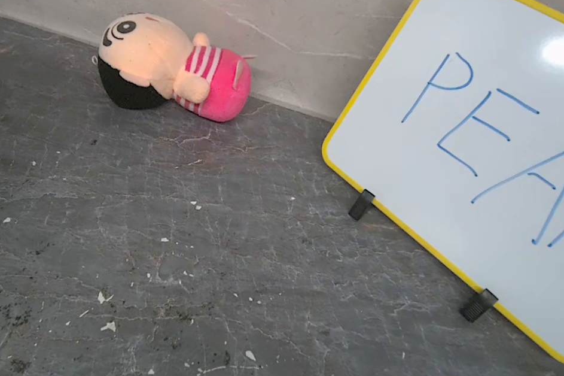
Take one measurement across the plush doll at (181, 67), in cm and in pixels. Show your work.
Physical size ≈ 16.9 cm
Opposite edges: (97, 55), (251, 77)
Size in the image = √((251 − 97)² + (77 − 55)²) = 156 px
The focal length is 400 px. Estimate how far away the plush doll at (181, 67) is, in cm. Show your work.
Depth = focal length × physical size ÷ size in the image = 400 × 16.9 ÷ 156 = 43.3 cm
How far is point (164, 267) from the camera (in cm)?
35.0
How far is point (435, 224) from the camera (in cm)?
39.4
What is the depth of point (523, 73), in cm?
34.6
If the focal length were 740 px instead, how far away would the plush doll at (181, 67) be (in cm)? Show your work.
Depth = focal length × physical size ÷ size in the image = 740 × 16.9 ÷ 156 = 80.2 cm
